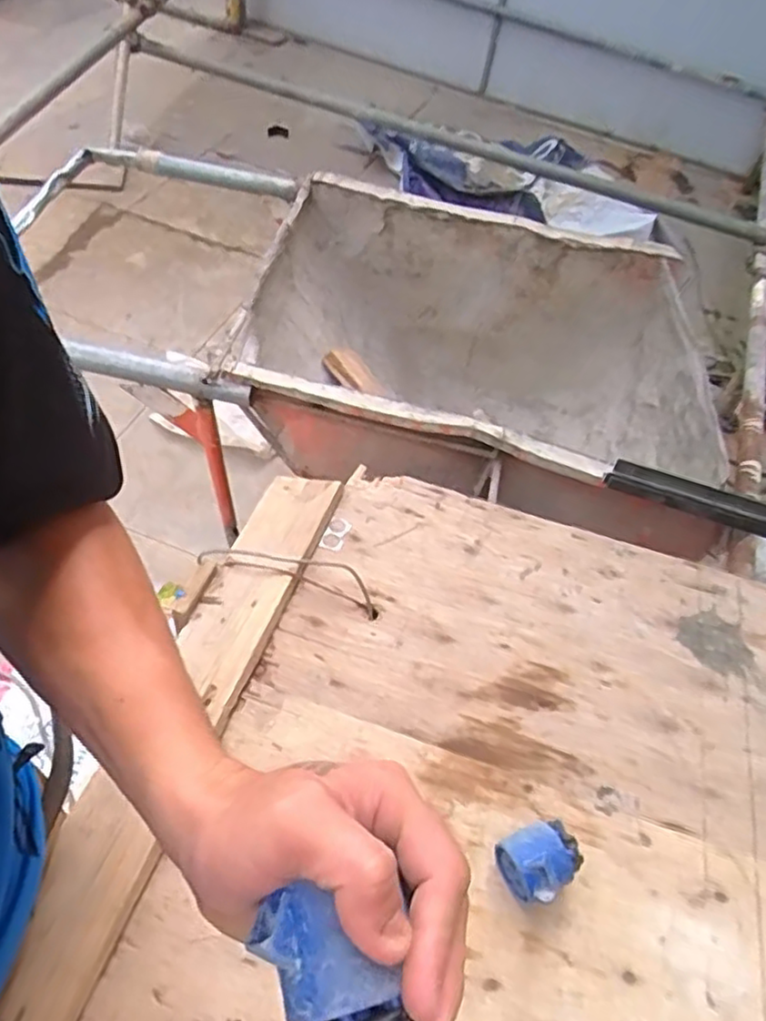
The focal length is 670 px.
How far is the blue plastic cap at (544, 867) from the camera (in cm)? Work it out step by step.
Edge pixels: (504, 882), (576, 840)
Real size ≈ 6.7 cm
Size in the image = √((576 − 504)² + (882 − 840)²) = 83 px
Depth = focal length × real size / size in the image = 670 × 6.7 / 83 = 54.1 cm
